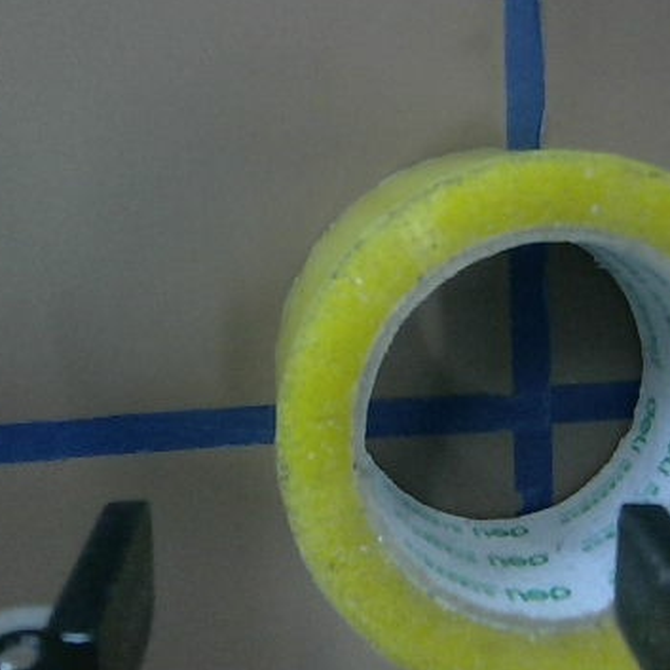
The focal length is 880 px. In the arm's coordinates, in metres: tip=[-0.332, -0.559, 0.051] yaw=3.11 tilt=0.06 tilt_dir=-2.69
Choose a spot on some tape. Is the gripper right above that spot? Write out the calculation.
Tape: at (446, 591)
Going straight down, the gripper lands at: (372, 513)
Error right in the picture ≈ 0.016 m
Error up in the picture ≈ -0.020 m
Picture right, in the arm's axes = (cos(yaw), sin(yaw)) = (cos(3.11), sin(3.11)) = (-1.000, 0.032)
Picture up, in the arm's axes = (-sin(yaw), cos(yaw)) = (-0.032, -1.000)
Move = error right × picture right + error up × picture up = 0.016 × (-1.000, 0.032) + (-0.020) × (-0.032, -1.000) = (-0.015, 0.021) m
Target = tip + move = (-0.332, -0.559) + (-0.015, 0.021) = (-0.347, -0.538) m
Length of the move = √((-0.015)² + 0.021²) = 0.026 m
Lined up (within 0.02 m)? 0.026 ≥ 0.02, so no
